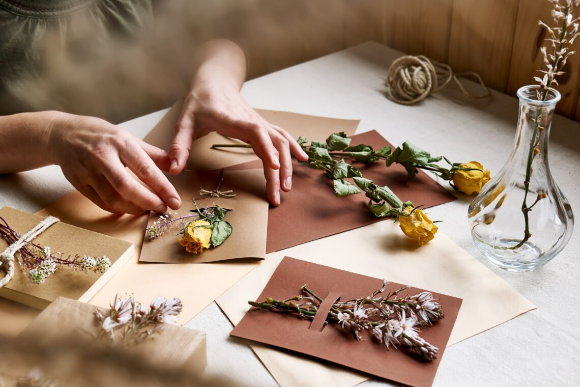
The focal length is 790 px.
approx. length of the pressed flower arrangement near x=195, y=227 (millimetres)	90
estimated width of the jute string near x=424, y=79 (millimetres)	64
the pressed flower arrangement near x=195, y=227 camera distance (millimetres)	817
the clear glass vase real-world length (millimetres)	179
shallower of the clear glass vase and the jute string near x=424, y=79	clear glass vase
